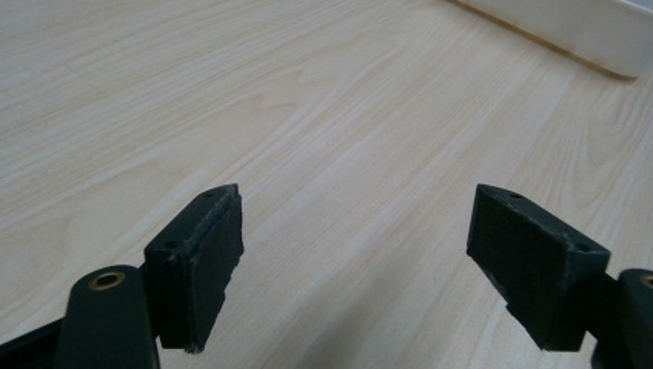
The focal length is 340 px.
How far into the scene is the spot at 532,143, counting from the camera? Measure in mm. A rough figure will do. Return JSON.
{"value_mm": 216}
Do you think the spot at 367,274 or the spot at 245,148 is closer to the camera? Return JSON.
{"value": "spot at 367,274"}
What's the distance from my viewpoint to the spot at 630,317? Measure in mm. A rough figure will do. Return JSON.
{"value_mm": 58}
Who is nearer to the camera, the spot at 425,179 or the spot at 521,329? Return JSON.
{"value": "spot at 521,329"}
